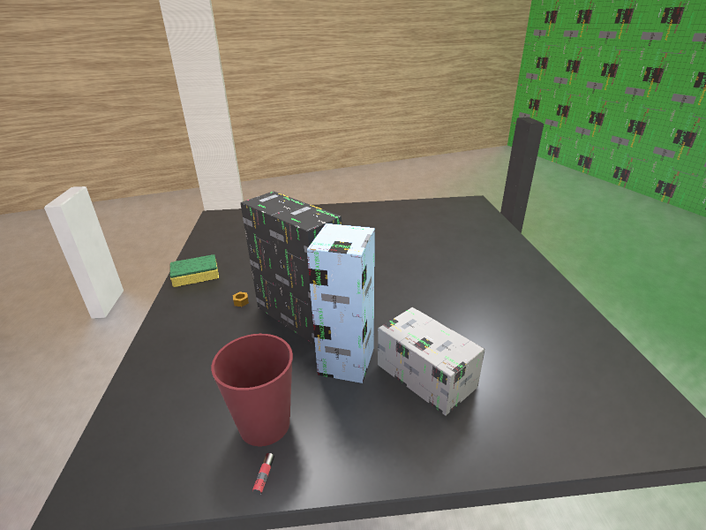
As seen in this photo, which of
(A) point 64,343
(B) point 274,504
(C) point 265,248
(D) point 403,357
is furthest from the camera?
(A) point 64,343

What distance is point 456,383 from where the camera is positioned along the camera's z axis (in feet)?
1.701

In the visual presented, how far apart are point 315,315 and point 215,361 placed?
13.5cm

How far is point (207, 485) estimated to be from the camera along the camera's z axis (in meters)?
0.461

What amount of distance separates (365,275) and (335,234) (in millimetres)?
64

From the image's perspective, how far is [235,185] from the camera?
2311mm

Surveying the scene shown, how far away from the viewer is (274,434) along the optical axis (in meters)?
0.496

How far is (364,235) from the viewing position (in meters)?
0.522

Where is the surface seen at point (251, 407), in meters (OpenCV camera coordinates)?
(-0.110, 0.155, 0.453)

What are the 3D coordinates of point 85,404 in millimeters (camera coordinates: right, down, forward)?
(-908, 471, 1410)

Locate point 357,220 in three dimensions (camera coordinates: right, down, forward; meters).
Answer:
(0.012, -0.113, 1.056)

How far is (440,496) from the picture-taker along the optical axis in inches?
17.58

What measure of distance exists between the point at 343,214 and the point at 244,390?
714 mm

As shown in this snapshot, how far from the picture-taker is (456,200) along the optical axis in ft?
3.789

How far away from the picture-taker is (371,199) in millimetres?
2952

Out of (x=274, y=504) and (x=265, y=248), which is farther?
(x=265, y=248)

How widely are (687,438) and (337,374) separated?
0.436 meters

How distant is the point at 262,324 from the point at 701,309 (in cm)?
198.1

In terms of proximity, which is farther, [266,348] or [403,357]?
[403,357]

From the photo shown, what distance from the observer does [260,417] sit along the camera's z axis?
1.530 feet

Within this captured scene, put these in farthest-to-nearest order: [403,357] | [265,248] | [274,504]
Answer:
[265,248]
[403,357]
[274,504]

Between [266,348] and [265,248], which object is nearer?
[266,348]

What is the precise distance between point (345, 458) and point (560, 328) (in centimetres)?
41.7
